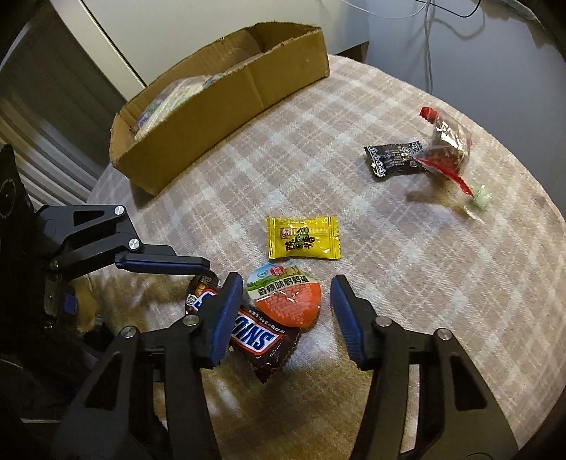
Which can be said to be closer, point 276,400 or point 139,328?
point 276,400

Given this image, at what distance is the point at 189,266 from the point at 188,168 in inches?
4.94

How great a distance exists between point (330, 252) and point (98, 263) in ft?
0.481

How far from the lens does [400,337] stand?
0.065 m

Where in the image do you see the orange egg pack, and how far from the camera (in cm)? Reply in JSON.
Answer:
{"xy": [286, 301], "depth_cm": 11.2}

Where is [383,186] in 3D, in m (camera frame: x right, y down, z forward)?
(0.072, -0.027, 0.146)

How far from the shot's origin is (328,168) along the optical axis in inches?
6.42

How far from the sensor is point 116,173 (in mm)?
255

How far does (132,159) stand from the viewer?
0.505 ft

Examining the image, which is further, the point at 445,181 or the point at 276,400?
the point at 445,181

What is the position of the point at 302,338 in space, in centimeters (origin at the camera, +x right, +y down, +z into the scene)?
(1.1, 7.0, 12.0)

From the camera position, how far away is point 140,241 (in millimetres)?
111

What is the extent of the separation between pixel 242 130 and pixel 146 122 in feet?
0.408

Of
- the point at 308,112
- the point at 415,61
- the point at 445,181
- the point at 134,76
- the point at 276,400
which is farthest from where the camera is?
the point at 415,61

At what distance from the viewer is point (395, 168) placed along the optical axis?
142 millimetres

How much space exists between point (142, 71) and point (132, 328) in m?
0.392

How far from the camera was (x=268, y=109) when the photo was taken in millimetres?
211

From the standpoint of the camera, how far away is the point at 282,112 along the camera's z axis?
0.203 metres
